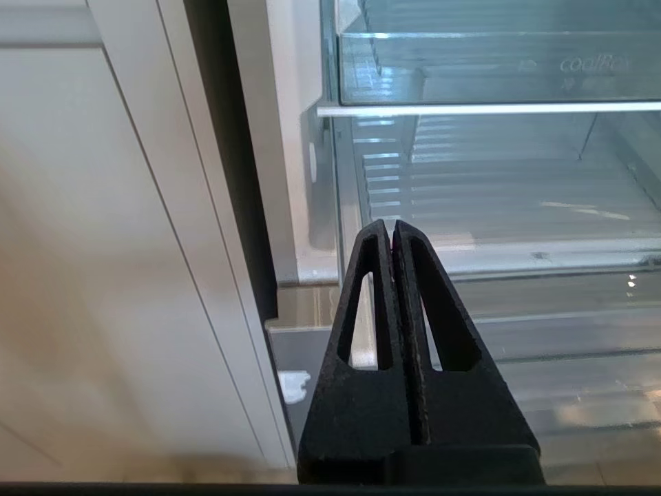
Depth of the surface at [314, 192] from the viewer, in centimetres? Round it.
52cm.

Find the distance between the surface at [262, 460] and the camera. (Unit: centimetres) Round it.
115cm.

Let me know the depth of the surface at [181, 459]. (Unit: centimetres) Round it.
108cm.

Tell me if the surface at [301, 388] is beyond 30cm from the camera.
Yes.

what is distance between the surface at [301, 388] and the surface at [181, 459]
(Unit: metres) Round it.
0.59m.

